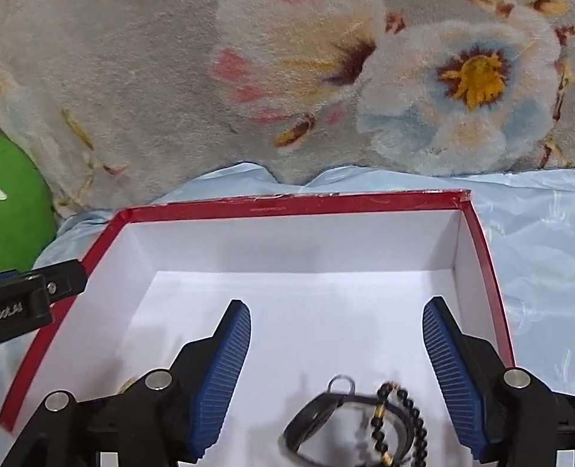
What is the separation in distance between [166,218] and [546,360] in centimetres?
36.2

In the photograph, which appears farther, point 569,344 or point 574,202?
point 574,202

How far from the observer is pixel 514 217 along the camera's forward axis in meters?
0.312

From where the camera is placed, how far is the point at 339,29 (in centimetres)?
28.5

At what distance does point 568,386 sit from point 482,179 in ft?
0.813

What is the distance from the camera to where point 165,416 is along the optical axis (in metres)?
0.071

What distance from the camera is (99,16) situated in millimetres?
298

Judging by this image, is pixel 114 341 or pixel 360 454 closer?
pixel 360 454

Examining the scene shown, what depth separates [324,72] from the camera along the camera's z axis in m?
0.321

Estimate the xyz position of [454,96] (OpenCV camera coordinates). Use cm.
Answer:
(16.0, -13.3, 31.2)

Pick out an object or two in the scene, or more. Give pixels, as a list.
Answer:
- black-and-gold bead bracelet [364,429]

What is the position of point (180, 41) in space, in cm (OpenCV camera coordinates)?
(-11.0, -18.4, 31.4)

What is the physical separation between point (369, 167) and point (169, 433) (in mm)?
374

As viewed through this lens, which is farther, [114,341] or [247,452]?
[114,341]

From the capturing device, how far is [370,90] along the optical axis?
0.331 metres

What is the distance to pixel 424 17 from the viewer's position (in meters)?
0.262

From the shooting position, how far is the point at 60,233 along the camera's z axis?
0.536m

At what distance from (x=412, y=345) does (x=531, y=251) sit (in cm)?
15.2
